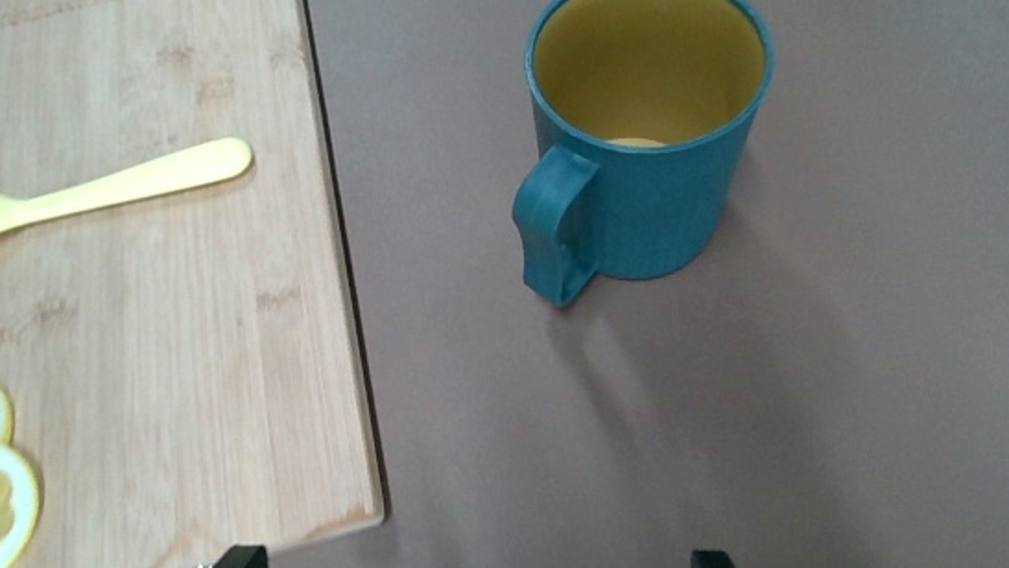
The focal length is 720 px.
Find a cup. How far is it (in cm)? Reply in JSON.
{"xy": [646, 56], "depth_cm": 29.0}
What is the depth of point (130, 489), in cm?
26.9
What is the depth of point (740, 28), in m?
0.253
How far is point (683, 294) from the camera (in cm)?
30.6
